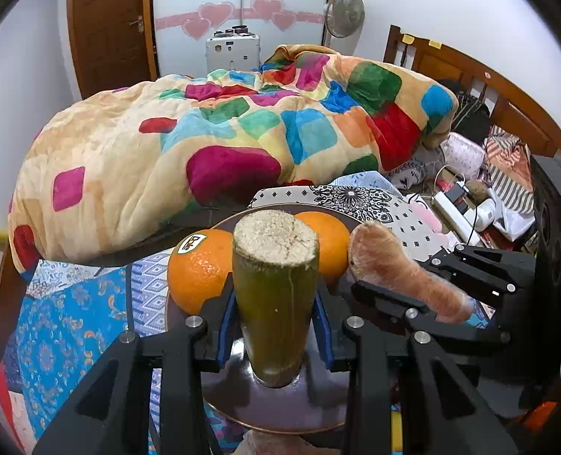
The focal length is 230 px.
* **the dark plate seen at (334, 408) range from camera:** 11 cm
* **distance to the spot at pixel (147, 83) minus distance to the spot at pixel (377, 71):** 13 cm
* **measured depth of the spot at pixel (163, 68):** 127 cm
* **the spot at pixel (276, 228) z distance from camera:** 8 cm
